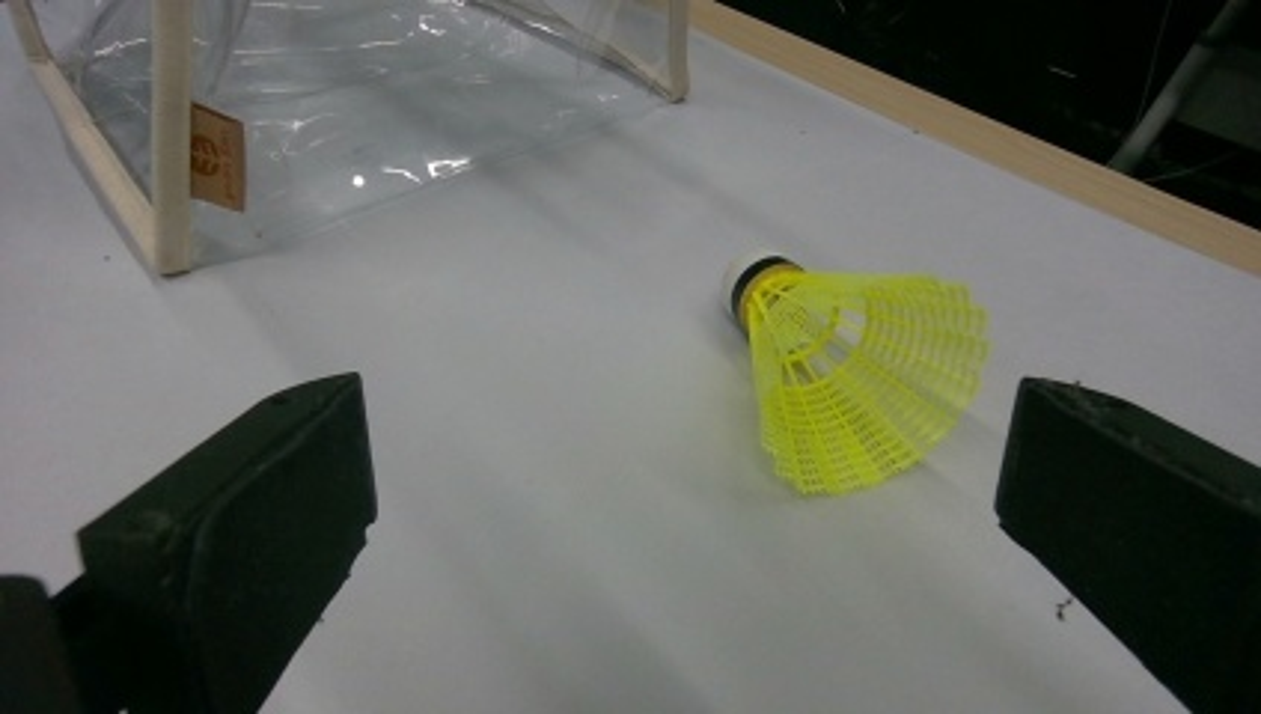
Excluding the object nearer the right edge of the view, which one remains, the small brown tag at (215,171) or the yellow shuttlecock?
[1] the small brown tag [2] the yellow shuttlecock
1
Filling the blank in 'the small brown tag at (215,171) is to the ___ of the yellow shuttlecock', which word makes it true, right or left?
[1] right [2] left
2
Should the robot plan a wider path for the small brown tag at (215,171) than for the yellow shuttlecock?
[1] yes [2] no
2
